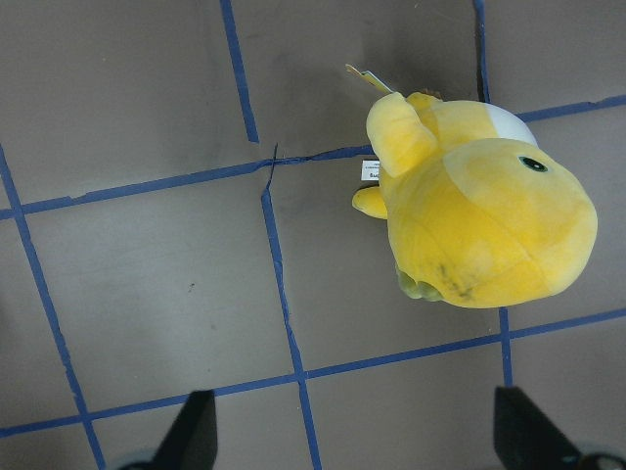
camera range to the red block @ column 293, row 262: Not in this picture
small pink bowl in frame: No
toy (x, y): column 478, row 226
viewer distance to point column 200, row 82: 0.431 meters
